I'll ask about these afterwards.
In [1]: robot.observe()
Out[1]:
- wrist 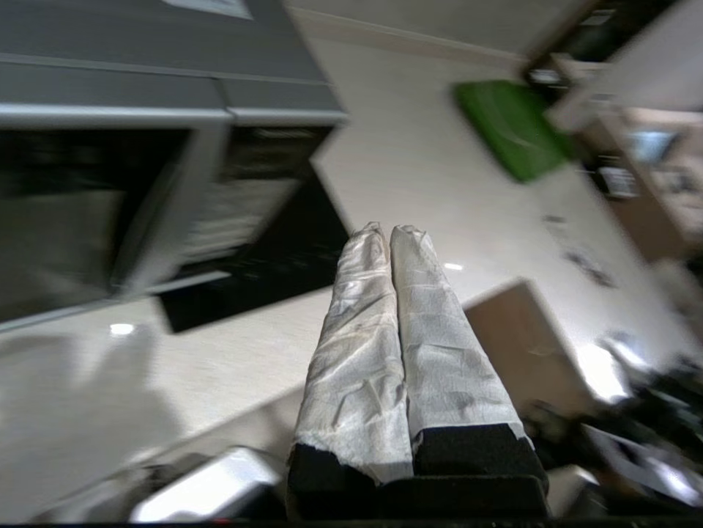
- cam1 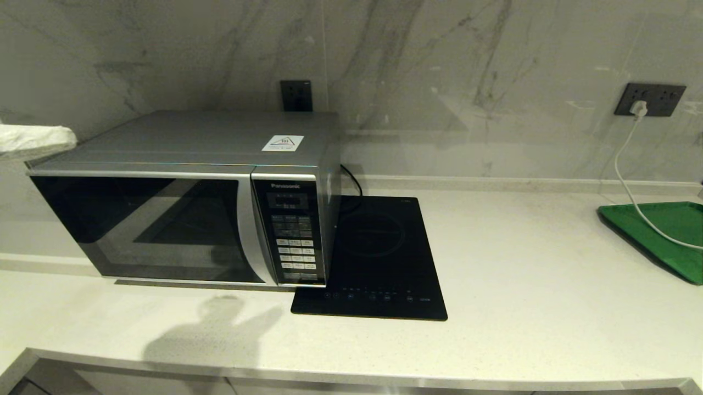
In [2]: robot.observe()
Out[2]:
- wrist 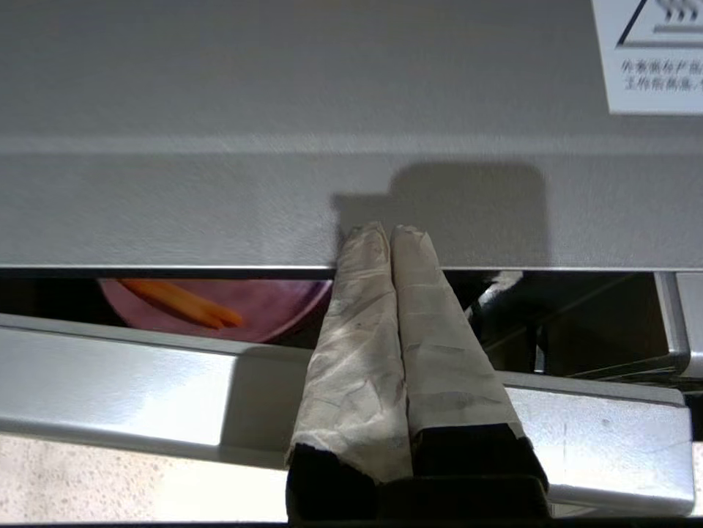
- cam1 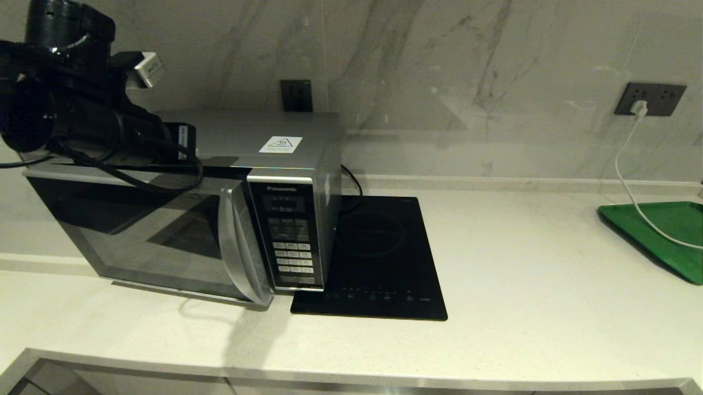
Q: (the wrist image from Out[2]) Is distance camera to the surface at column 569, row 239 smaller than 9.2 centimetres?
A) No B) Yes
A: A)
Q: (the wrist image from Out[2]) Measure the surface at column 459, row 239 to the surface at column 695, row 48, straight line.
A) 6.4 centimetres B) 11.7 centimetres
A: B)
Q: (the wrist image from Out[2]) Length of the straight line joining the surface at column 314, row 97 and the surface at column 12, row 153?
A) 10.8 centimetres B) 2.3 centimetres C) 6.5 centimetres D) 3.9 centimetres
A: A)
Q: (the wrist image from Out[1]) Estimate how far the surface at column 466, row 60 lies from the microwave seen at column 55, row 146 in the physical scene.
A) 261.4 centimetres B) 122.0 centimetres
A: B)
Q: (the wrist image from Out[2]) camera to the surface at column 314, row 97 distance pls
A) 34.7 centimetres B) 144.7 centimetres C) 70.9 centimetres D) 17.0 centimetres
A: D)
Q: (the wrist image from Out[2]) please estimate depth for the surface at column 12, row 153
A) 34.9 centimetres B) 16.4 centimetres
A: B)
